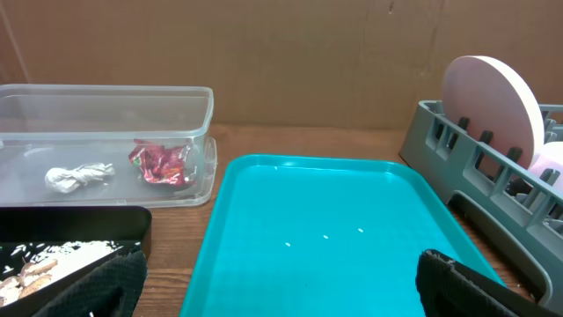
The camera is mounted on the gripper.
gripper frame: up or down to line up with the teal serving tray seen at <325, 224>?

down

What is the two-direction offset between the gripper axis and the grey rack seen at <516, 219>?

right by 25.5 cm and down by 12.2 cm

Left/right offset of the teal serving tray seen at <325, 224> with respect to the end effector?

right by 5.4 cm

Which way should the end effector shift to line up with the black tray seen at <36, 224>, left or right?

left

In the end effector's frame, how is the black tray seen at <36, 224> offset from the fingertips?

left by 25.7 cm, down by 12.0 cm and forward by 16.4 cm

